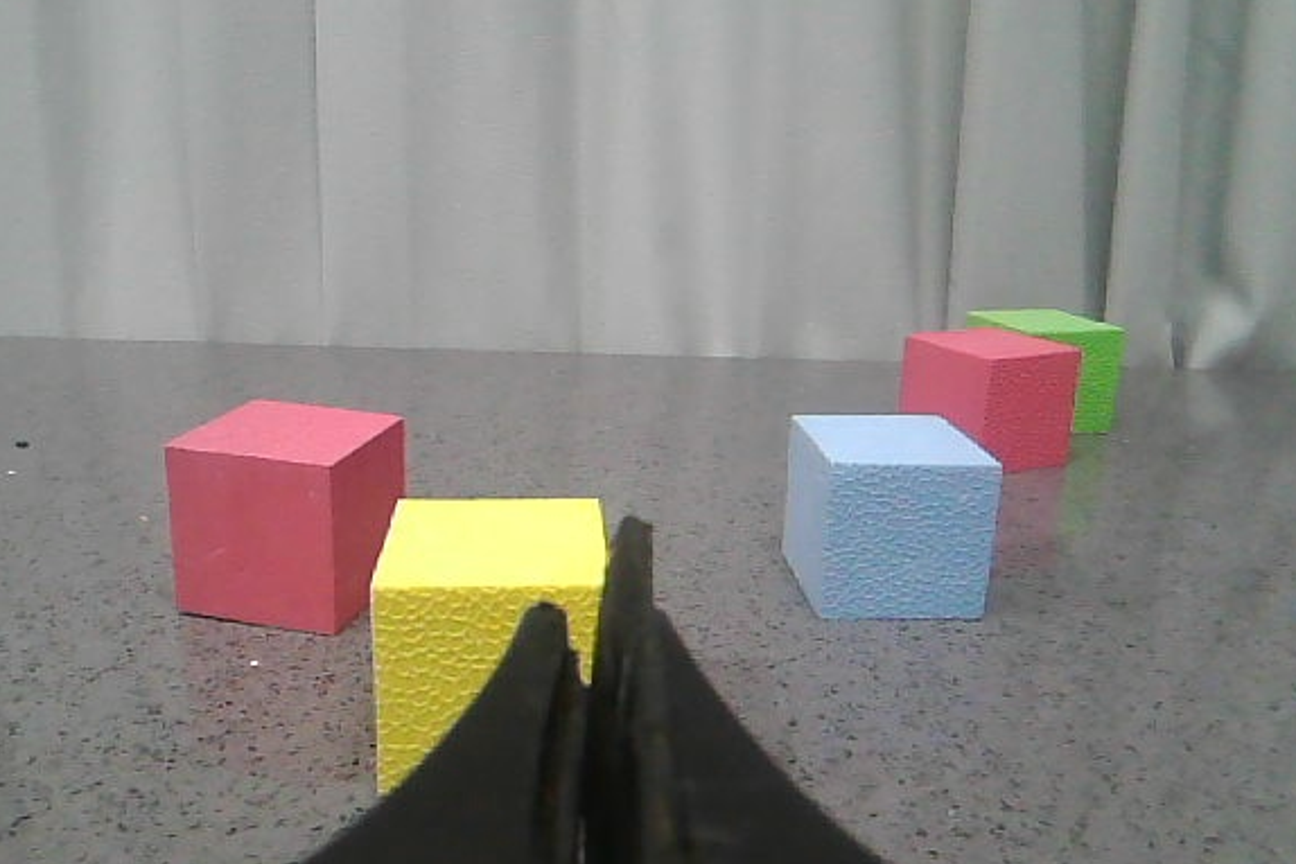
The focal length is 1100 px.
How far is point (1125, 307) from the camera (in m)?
0.779
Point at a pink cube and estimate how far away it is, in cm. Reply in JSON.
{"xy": [285, 490], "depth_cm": 36.0}
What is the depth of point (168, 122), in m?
0.754
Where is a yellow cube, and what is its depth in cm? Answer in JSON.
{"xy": [466, 565], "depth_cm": 28.2}
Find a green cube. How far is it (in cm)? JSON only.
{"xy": [1105, 339], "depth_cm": 60.7}
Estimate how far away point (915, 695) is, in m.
0.343
